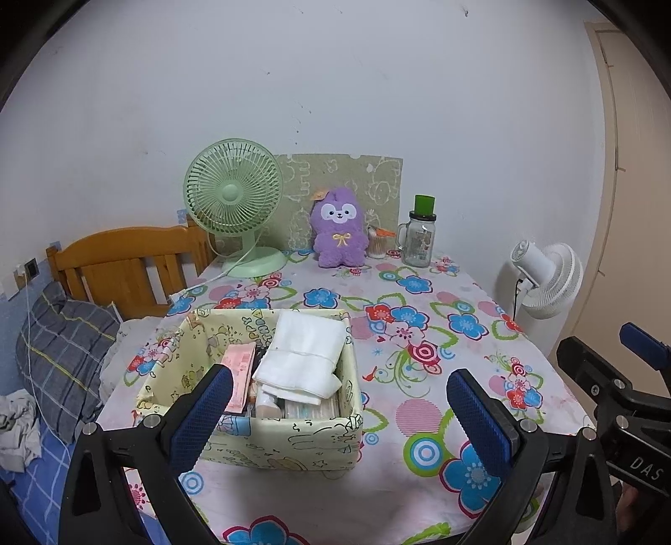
Is it untrue that the purple plush toy located at column 336, row 218 is not left of the green desk fan located at column 234, row 178?

No

Would moving the gripper rightward in the image take it from the green lid located at column 425, row 203 toward the green desk fan located at column 234, row 178?

No

If this photo were flipped top-to-bottom, on which side of centre would the wooden headboard located at column 120, row 281 be: left or right?

Left

